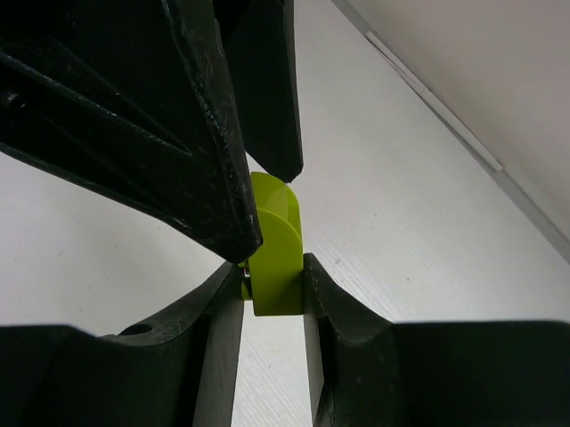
What's the range from the camera to the point at (320, 174)? Answer in centimetres.
38.6
Tell me the distance from the camera to the point at (208, 118). Answer in centimetres.
8.3
Taking depth into account, what's the distance between the point at (68, 81) and the point at (330, 66)? Answer in centimetres.
38.4
I'd like to know the distance between the point at (552, 88) and the point at (186, 312). Answer in centimetres.
39.3
Which is the far one, the point at (410, 43) or the point at (68, 81)?
point at (410, 43)
Is it the point at (186, 312) or the point at (330, 66) that's closer to the camera?
point at (186, 312)
